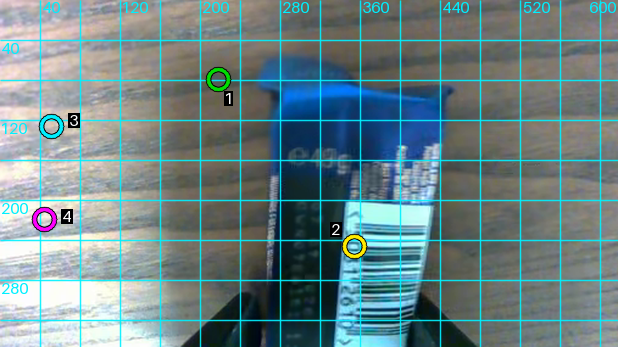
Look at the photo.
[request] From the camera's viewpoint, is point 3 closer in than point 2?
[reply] No
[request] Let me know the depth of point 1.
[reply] About 9.4 cm
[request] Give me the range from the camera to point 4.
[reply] About 10.2 cm
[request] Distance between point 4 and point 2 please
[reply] About 8.0 cm
